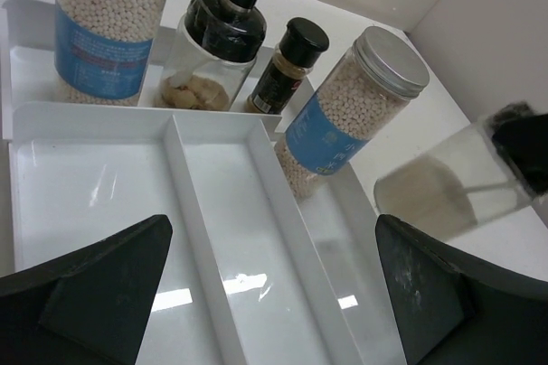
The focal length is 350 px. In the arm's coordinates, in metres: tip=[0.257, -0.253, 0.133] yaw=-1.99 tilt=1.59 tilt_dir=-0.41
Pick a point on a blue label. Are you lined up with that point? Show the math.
Blue label: pixel (101, 66)
Spot straight below the gripper: (187, 313)
Gap right in the picture ≈ -0.099 m
Gap up in the picture ≈ 0.117 m
Picture right, in the arm's axes = (cos(yaw), sin(yaw)) = (cos(-1.99), sin(-1.99)) = (-0.407, -0.913)
Picture up, in the arm's axes = (-sin(yaw), cos(yaw)) = (0.913, -0.407)
Move = gap right × picture right + gap up × picture up = -0.099 × (-0.407, -0.913) + 0.117 × (0.913, -0.407) = (0.147, 0.043) m
Target = tip + move = (0.257, -0.253) + (0.147, 0.043) = (0.404, -0.210) m
Length of the move = √(0.147² + 0.043²) = 0.153 m
Lined up (within 0.02 m)? 0.153 ≥ 0.02, so no
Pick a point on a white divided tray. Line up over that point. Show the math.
White divided tray: pixel (272, 305)
Spot straight below the gripper: (187, 313)
Gap right in the picture ≈ 0.060 m
Gap up in the picture ≈ 0.017 m
Picture right, in the arm's axes = (cos(yaw), sin(yaw)) = (cos(-1.99), sin(-1.99)) = (-0.407, -0.913)
Picture up, in the arm's axes = (-sin(yaw), cos(yaw)) = (0.913, -0.407)
Move = gap right × picture right + gap up × picture up = 0.060 × (-0.407, -0.913) + 0.017 × (0.913, -0.407) = (-0.009, -0.062) m
Target = tip + move = (0.257, -0.253) + (-0.009, -0.062) = (0.248, -0.315) m
Length of the move = √((-0.009)² + (-0.062)²) = 0.063 m
Already lined up (within 0.02 m)? 0.063 ≥ 0.02, so no
